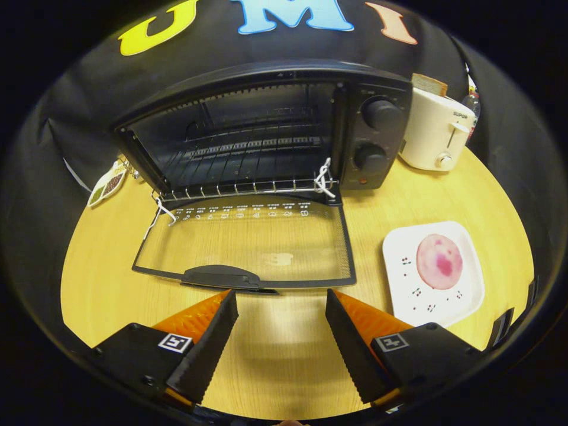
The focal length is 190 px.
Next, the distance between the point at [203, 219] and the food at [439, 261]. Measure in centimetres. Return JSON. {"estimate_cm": 33.3}
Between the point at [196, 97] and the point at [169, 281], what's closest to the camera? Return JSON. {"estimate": "point at [196, 97]"}
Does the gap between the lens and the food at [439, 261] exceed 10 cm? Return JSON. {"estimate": true}
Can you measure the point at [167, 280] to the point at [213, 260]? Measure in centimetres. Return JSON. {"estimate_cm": 8.0}
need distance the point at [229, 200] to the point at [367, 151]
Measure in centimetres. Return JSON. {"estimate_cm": 20.0}
